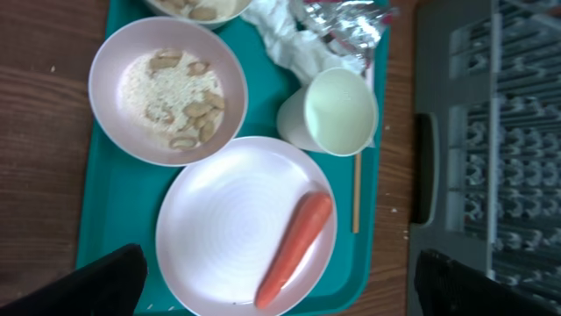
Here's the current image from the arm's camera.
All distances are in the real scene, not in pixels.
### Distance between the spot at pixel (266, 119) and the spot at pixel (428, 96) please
Roughly 9.0 inches.

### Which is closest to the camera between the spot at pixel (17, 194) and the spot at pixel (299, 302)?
Should be the spot at pixel (17, 194).

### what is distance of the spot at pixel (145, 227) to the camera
10.2 inches or so.

